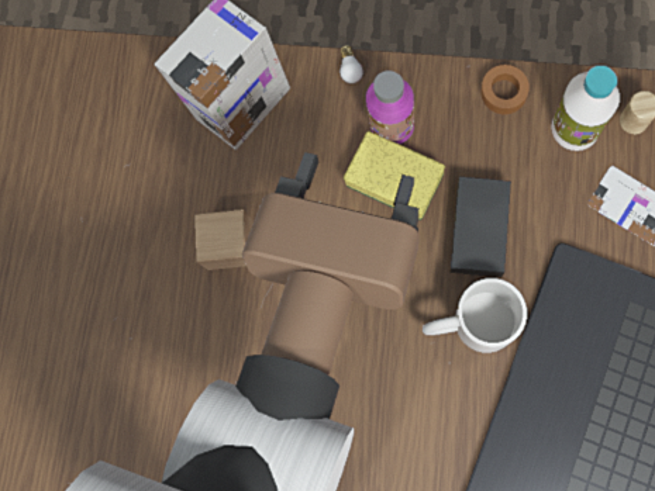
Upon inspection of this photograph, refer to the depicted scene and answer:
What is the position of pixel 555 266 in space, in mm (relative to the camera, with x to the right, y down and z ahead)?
(244, 23, 839)

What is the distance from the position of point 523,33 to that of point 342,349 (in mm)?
1078

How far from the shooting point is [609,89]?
2.447 ft

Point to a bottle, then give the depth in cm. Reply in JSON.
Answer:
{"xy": [390, 107], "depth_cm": 80.9}

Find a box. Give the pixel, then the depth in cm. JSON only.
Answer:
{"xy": [481, 227], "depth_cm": 83.6}

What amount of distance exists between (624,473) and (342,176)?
0.430 meters

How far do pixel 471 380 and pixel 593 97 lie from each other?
12.49 inches

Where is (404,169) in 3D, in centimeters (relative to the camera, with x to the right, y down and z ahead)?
(8.3, -8.2, 85.8)

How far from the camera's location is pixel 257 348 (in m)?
0.870

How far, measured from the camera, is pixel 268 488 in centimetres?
51.4

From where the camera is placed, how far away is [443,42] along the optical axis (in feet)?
5.563

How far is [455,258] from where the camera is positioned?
83.2 centimetres

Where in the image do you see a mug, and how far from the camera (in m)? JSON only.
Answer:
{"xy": [485, 317], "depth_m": 0.845}

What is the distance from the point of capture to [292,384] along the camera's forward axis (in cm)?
55.7

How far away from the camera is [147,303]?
89.3cm

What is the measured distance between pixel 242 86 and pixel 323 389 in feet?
1.234

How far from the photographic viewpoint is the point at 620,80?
885 mm
